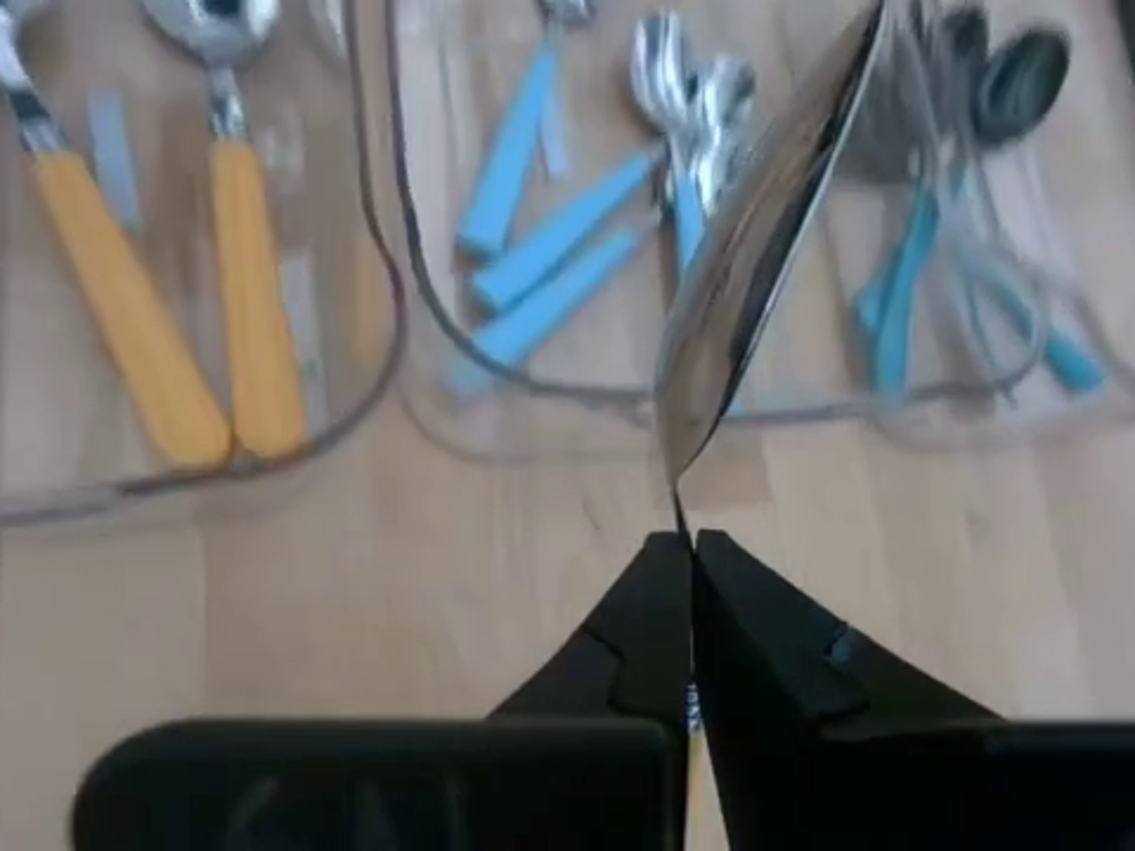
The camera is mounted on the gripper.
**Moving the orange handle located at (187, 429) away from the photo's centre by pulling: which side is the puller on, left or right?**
left

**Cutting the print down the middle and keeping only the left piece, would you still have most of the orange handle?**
yes

